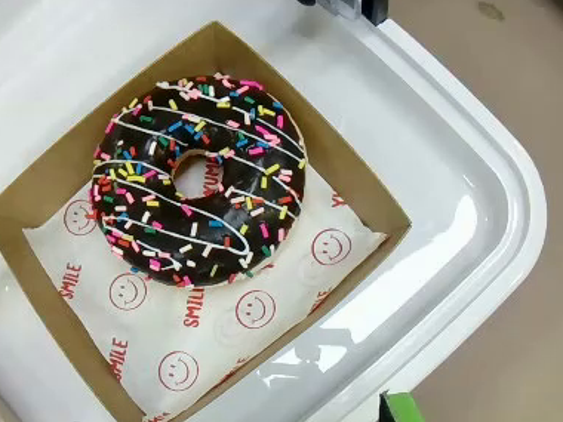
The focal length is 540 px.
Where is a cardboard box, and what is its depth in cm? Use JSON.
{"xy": [58, 173], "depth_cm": 24.5}
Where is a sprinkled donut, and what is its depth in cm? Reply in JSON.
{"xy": [206, 240], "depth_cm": 20.8}
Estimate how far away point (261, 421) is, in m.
0.224
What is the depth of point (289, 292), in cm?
23.1
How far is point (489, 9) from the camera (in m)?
0.248
